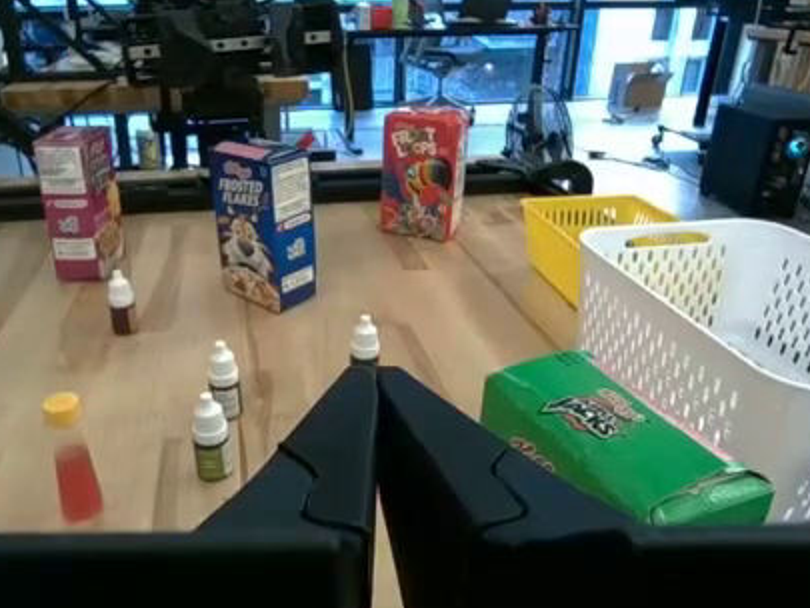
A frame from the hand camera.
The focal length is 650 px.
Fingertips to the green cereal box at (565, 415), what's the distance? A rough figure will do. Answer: Around 4 inches.
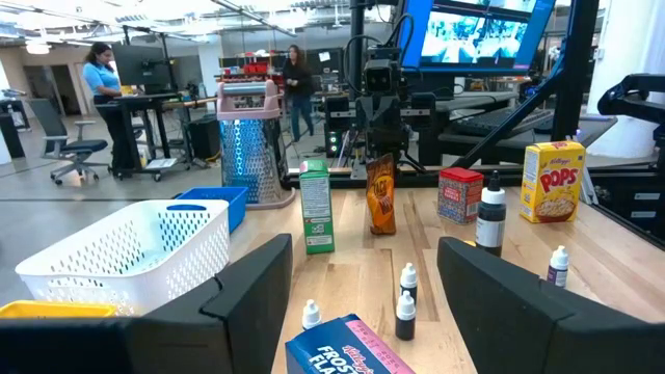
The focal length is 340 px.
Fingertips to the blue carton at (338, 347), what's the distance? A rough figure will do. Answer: Around 3 inches.
